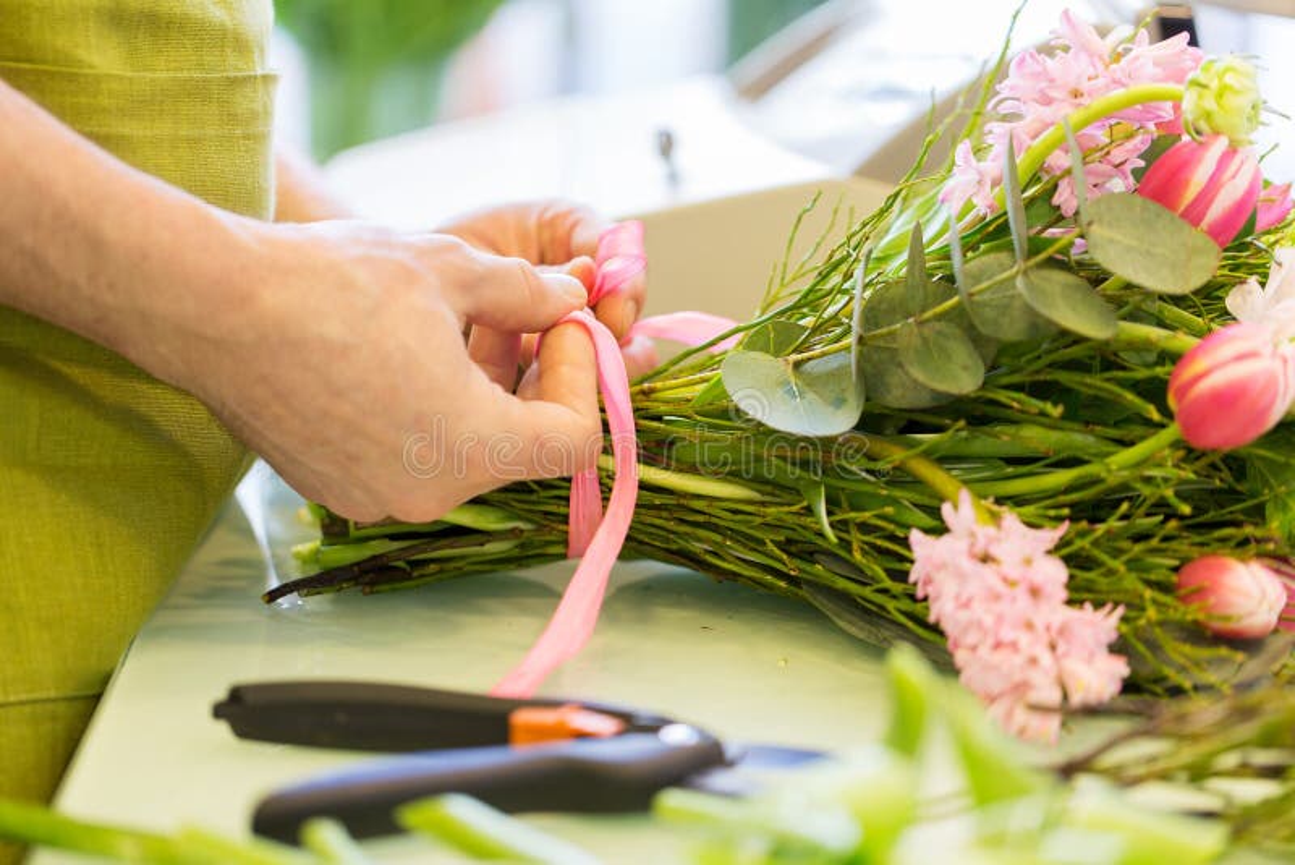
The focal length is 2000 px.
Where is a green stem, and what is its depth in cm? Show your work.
Position in the image: (1083, 470)
Opposite edges: (978, 493), (1180, 436)
Span in the image = √((1180 − 978)² + (493 − 436)²) = 210 px
True span ≈ 6.7 cm
Distance from the camera = focal length × true span ÷ span in the image = 2000 × 6.7 ÷ 210 = 63.8 cm
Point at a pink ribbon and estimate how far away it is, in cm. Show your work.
Position in the image: (585, 483)
Opposite edges: (530, 694), (640, 224)
Span in the image = √((640 − 530)² + (694 − 224)²) = 483 px
True span ≈ 16.9 cm
Distance from the camera = focal length × true span ÷ span in the image = 2000 × 16.9 ÷ 483 = 70.0 cm
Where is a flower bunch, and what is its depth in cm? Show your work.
Position in the image: (1070, 94)
Opposite edges: (941, 198), (1190, 46)
Span in the image = √((1190 − 941)² + (198 − 46)²) = 292 px
True span ≈ 9.6 cm
Distance from the camera = focal length × true span ÷ span in the image = 2000 × 9.6 ÷ 292 = 65.8 cm
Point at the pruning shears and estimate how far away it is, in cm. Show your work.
Position in the image: (481, 754)
Opposite edges: (214, 710), (816, 758)
Span in the image = √((816 − 214)² + (758 − 710)²) = 604 px
True span ≈ 17.4 cm
Distance from the camera = focal length × true span ÷ span in the image = 2000 × 17.4 ÷ 604 = 57.6 cm
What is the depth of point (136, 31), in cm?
69.4
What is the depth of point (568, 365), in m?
0.71
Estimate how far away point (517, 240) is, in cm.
86.9
